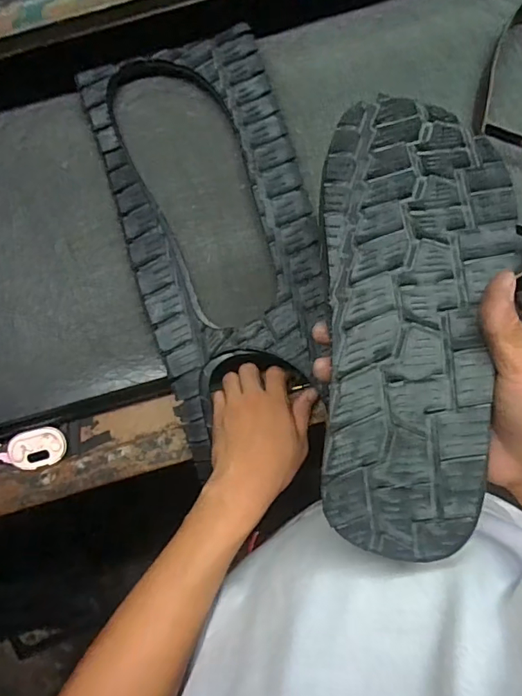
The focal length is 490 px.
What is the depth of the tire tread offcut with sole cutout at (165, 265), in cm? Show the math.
Endpoints: (82, 73), (207, 478)
Real span ≈ 41.8 cm
Span in the image = √((207 − 82)² + (478 − 73)²) = 424 px
Distance from the camera = focal length × real span / span in the image = 490 × 41.8 / 424 = 48.3 cm
